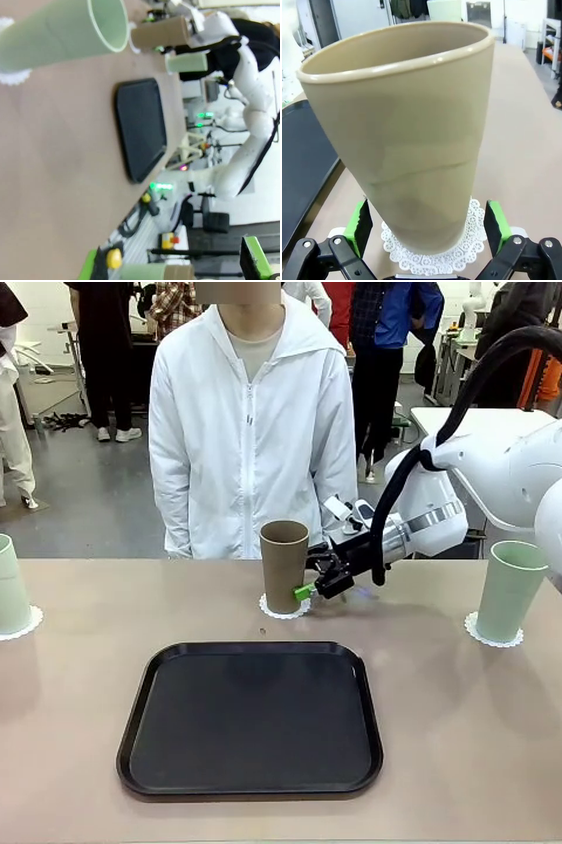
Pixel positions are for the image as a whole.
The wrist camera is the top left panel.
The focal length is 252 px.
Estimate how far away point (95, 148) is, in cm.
50.2
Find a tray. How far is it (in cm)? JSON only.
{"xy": [141, 126], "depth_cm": 70.0}
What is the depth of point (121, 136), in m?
0.590
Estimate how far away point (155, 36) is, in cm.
65.3
